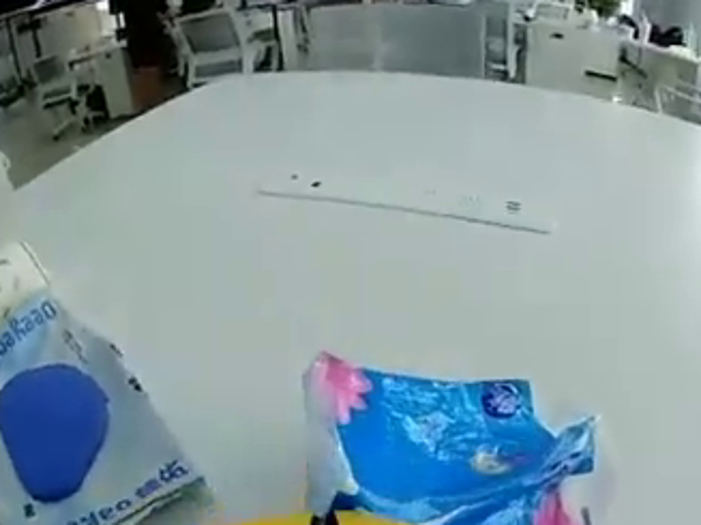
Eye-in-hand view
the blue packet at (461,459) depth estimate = 133 millimeters
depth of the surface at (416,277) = 325 millimeters
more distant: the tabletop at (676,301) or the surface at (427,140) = The surface at (427,140)
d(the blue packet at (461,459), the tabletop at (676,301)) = 274 millimeters
